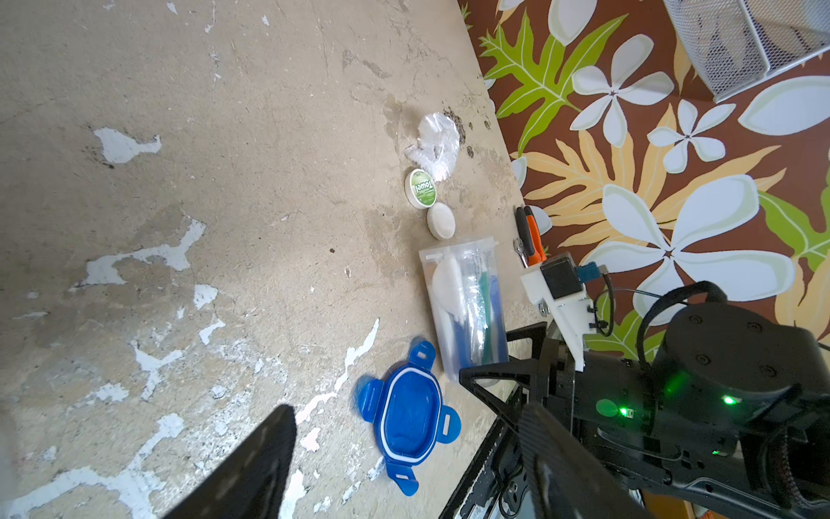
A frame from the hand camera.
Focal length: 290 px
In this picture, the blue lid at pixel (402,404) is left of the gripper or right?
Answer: left
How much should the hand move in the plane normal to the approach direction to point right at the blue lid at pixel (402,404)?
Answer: 1.0 cm to the left, 16.1 cm down
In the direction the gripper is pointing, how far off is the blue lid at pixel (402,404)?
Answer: 13.1 cm
